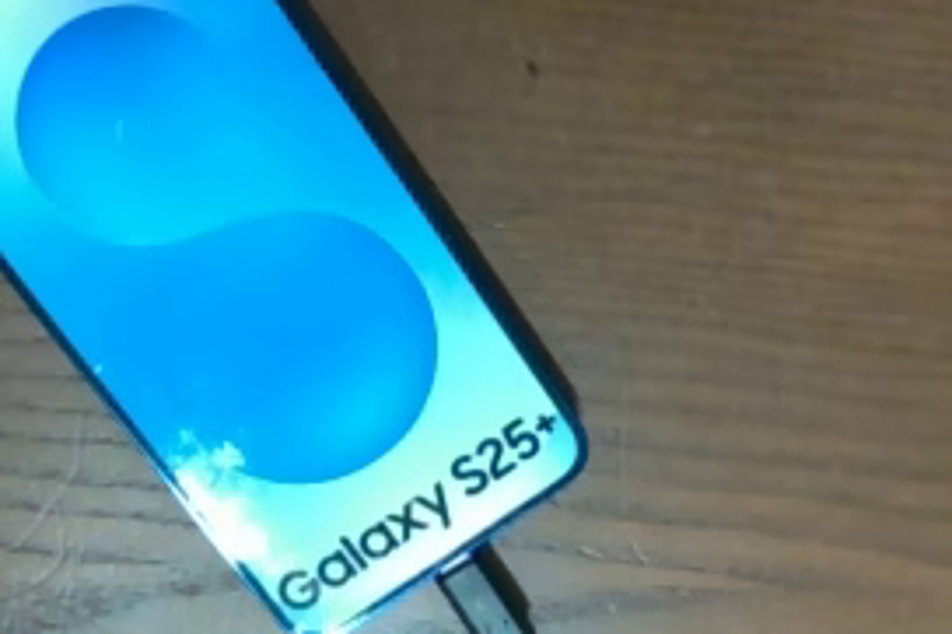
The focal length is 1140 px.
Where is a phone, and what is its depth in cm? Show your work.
Location: (92, 57)
Edge pixels: (59, 339), (376, 109)
Size in pixels = sqrt((376 - 59)^2 + (339 - 109)^2) = 392 px
Actual size ≈ 7.6 cm
Depth = focal length * actual size / size in pixels = 1140 * 7.6 / 392 = 22.1 cm
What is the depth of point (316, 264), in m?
0.222
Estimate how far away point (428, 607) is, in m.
0.249
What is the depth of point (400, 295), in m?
0.223
